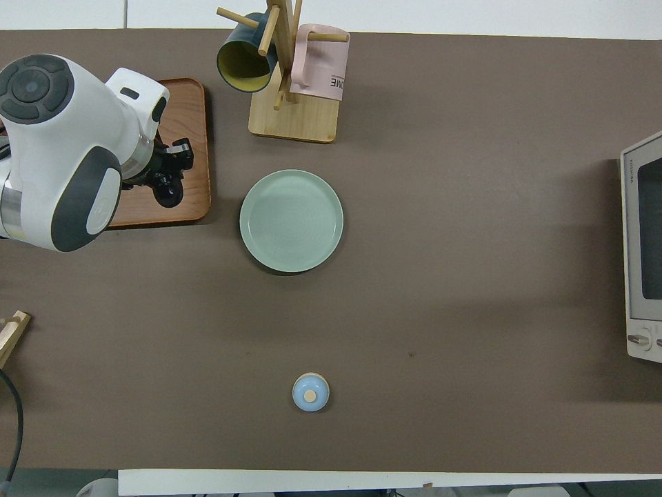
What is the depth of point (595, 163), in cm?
87.3
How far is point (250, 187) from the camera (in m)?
0.859
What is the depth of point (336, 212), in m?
0.853
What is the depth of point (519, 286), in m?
0.849
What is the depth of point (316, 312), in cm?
84.1
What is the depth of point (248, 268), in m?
0.847
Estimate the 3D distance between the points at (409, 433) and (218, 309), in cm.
40.1
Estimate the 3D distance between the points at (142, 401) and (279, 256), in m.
0.346
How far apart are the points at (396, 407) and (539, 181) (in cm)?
48.6
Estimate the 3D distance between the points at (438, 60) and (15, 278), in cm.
87.1
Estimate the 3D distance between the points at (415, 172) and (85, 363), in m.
0.680
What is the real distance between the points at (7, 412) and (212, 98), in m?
0.663
